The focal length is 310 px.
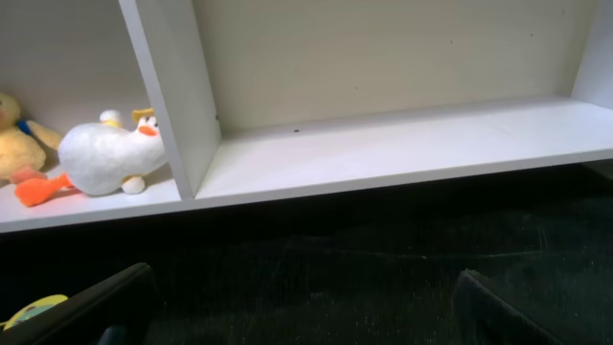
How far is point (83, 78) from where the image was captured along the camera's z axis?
0.418 meters

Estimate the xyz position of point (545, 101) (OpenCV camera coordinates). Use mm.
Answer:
(361, -112, 467)

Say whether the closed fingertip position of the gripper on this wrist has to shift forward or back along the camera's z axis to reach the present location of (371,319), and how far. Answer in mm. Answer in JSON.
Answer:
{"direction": "forward", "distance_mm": 174}

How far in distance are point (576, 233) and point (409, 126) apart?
21.7 cm

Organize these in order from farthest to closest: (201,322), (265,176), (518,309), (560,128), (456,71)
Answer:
(456,71) > (560,128) > (265,176) > (201,322) > (518,309)

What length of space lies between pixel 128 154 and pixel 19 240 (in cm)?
29.8

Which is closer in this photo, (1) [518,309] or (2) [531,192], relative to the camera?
(1) [518,309]

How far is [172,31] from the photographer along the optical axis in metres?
0.310

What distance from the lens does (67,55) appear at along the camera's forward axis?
1.323 feet

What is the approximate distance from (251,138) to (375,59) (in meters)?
0.212

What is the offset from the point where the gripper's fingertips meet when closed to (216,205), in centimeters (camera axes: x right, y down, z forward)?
(-8.8, -0.1, 21.4)

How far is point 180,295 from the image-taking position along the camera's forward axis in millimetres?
323

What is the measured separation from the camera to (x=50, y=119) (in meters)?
0.436

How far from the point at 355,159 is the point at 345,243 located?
0.323 ft

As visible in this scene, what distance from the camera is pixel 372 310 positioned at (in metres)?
0.281

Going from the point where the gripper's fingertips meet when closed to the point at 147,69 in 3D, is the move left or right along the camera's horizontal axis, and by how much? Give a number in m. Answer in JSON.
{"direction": "left", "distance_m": 0.129}

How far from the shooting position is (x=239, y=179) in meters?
0.336

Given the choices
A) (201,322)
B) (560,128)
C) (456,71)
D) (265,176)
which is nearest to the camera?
(201,322)

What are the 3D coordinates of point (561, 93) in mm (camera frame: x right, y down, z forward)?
(406, -130, 491)

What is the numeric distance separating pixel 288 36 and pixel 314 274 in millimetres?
311

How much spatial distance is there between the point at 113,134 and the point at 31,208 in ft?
0.381

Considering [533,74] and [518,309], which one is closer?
[518,309]

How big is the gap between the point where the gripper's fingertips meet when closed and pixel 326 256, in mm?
257

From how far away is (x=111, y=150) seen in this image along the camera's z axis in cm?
31.5

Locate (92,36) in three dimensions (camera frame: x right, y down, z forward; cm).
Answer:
(-27.1, -17.7, 39.6)

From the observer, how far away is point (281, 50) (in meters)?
0.435
